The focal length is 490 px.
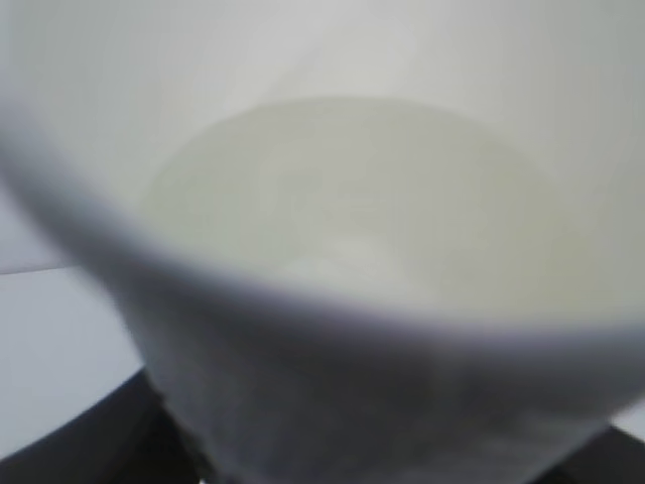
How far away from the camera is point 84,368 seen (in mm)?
326

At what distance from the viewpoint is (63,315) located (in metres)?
0.36

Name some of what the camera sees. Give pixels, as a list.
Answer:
- water (353, 191)

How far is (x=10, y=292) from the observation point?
36.9 cm

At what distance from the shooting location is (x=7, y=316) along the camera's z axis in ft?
1.15

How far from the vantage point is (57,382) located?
31.3cm
